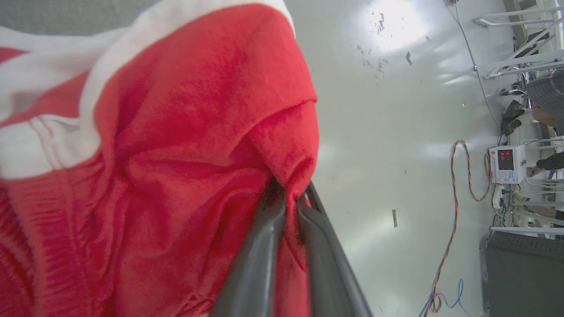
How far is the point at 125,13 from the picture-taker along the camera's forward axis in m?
0.124

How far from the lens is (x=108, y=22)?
0.388ft

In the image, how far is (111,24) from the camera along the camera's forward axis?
119 mm
